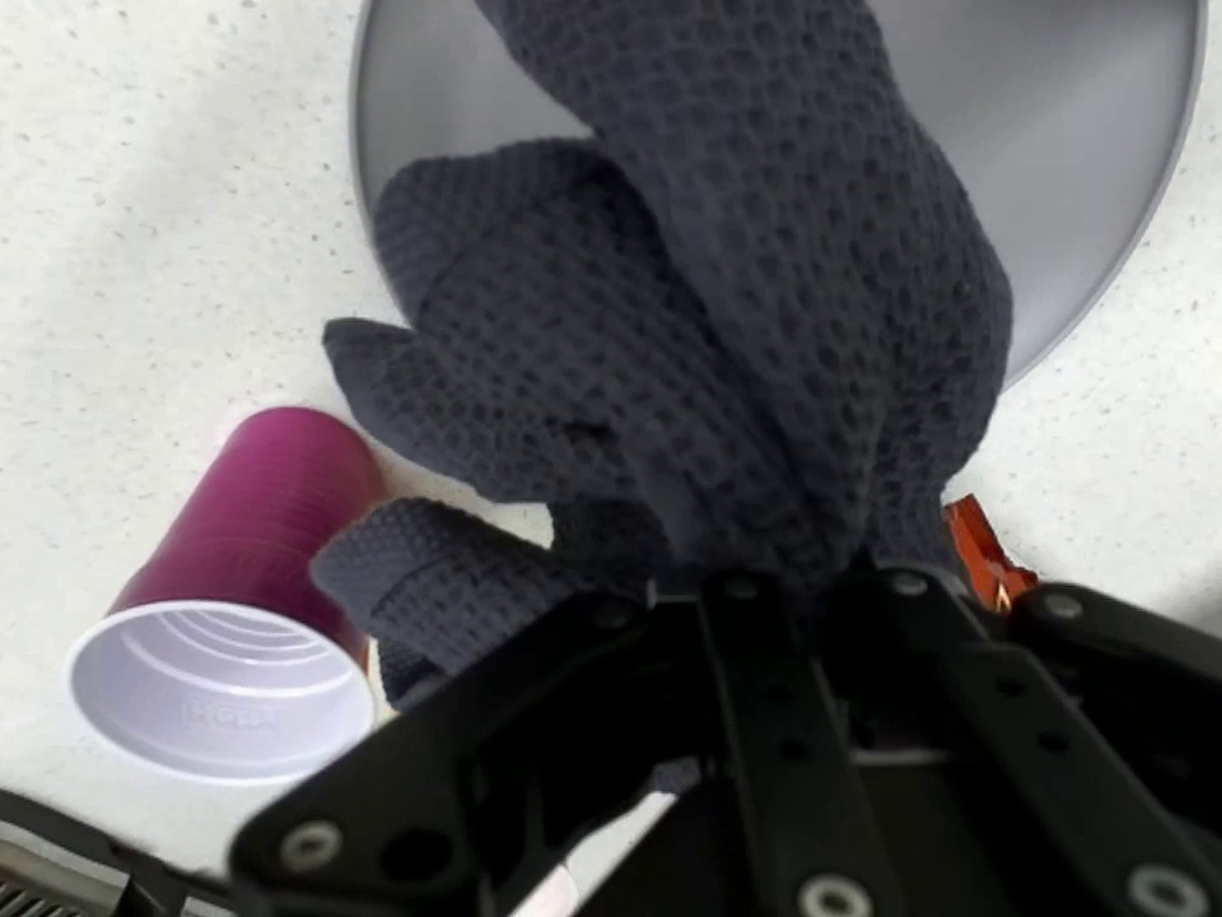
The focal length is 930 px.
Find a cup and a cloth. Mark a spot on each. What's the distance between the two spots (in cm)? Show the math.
Cup: pixel (218, 670), depth ≈ 33.4 cm
Cloth: pixel (693, 361), depth ≈ 13.1 cm
Offset in the image plane ≈ 17.7 cm
Depth offset = 33.4 - 13.1 = 20.3 cm
Distance = √(offset in the image plane² + depth offset²) = √(17.7² + 20.3²) = 26.9 cm
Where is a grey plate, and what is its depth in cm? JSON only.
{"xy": [1049, 84], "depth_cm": 29.8}
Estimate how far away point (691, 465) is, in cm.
13.2
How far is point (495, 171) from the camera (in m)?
0.14
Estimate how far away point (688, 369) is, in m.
0.13
